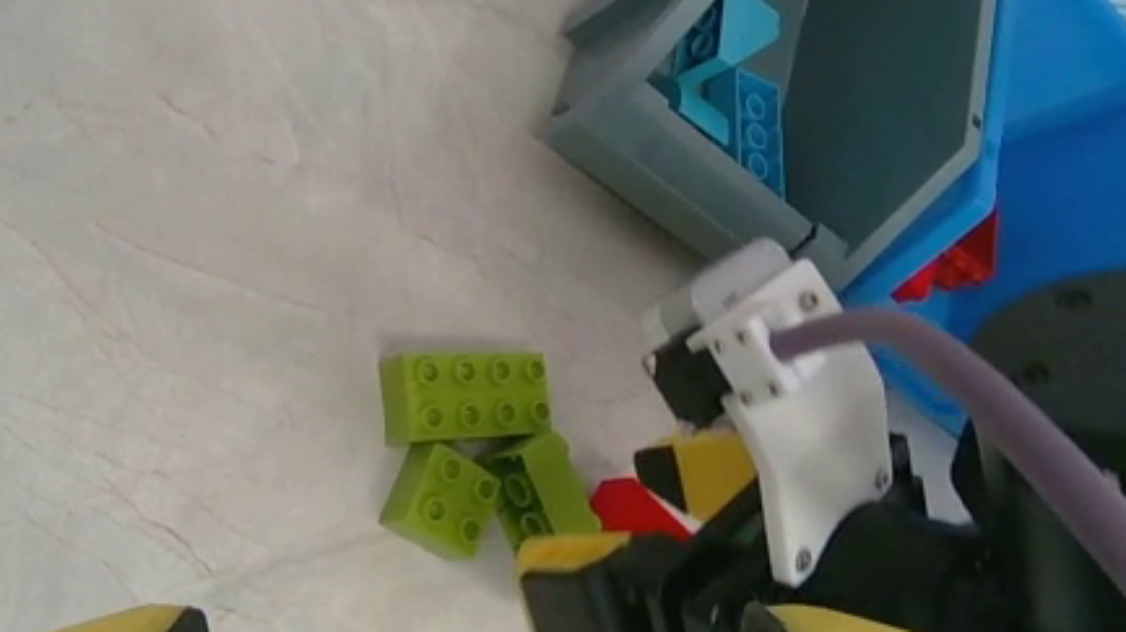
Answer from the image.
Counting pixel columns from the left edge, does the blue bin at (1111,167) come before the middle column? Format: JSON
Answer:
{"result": "no"}
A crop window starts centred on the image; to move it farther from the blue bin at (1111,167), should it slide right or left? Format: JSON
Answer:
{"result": "left"}
